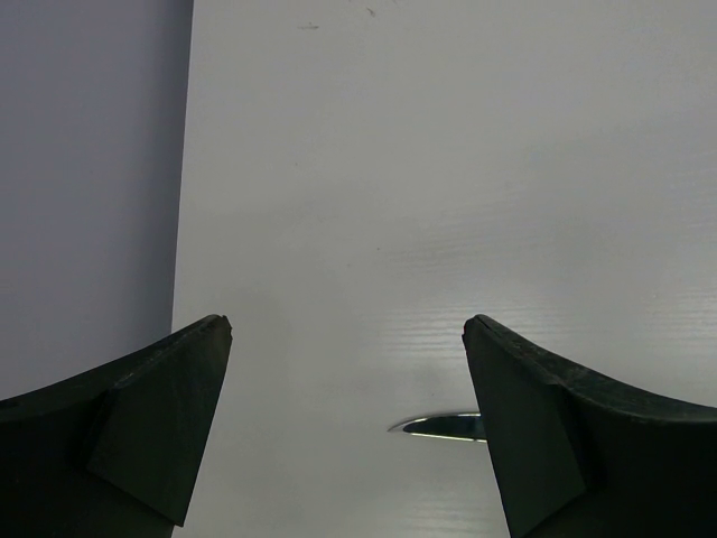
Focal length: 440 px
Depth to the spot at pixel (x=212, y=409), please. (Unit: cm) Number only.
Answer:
13.5
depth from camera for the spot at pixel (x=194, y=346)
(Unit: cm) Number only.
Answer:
12.2
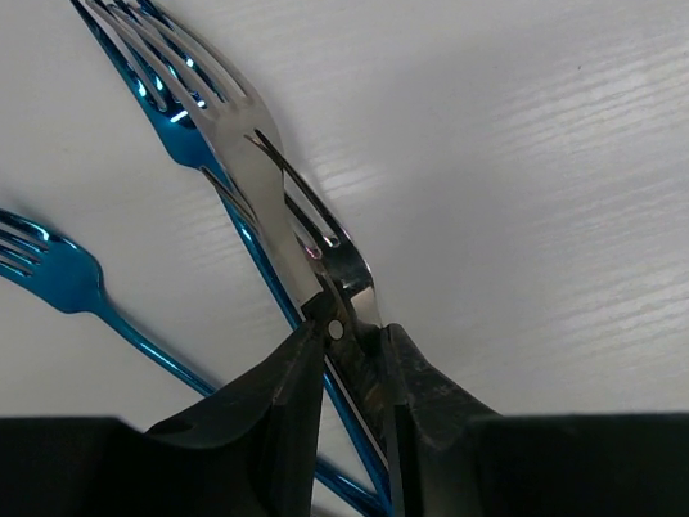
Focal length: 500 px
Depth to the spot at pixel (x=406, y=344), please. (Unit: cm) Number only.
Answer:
12.0
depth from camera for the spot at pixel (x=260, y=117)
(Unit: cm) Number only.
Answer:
15.1
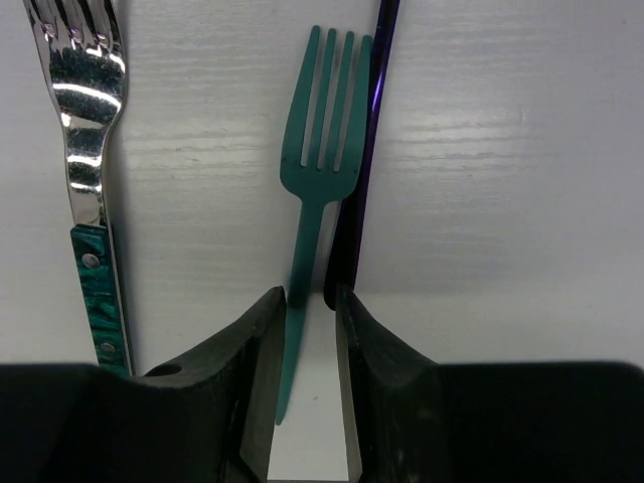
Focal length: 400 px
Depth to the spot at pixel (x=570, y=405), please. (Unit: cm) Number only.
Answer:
3.2
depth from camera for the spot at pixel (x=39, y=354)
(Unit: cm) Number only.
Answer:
17.9
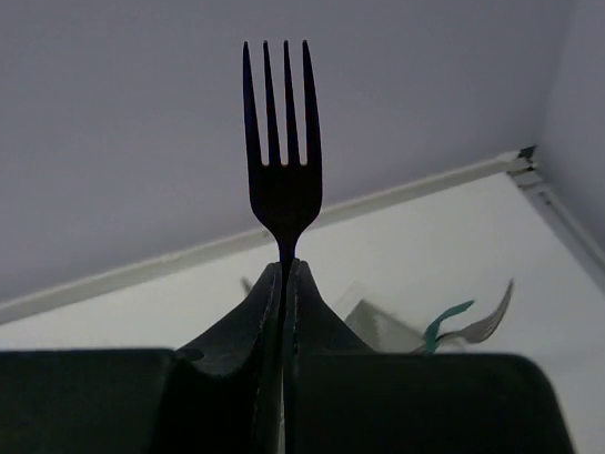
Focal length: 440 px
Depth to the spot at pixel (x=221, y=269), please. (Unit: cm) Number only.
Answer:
59.7
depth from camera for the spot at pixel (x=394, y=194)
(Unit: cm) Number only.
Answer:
61.8
